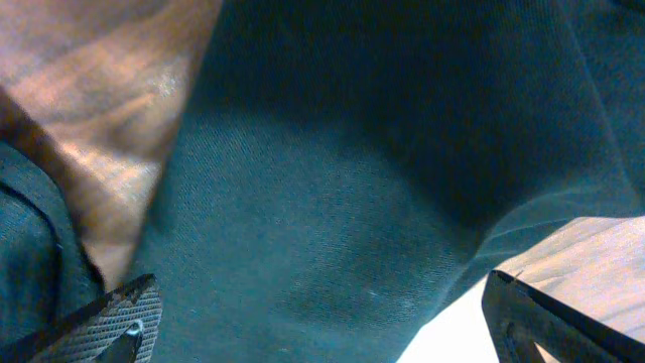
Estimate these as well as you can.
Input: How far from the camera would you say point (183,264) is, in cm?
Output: From the viewpoint of this photo, point (183,264) is 13.9 centimetres away.
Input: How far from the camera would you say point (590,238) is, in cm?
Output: From the viewpoint of this photo, point (590,238) is 16.3 centimetres away.
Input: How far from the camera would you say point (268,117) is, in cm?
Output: From the viewpoint of this photo, point (268,117) is 11.2 centimetres away.
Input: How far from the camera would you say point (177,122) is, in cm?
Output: From the viewpoint of this photo, point (177,122) is 11.8 centimetres away.
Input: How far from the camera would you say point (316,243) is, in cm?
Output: From the viewpoint of this photo, point (316,243) is 13.6 centimetres away.
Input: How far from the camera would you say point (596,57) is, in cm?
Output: From the viewpoint of this photo, point (596,57) is 12.0 centimetres away.
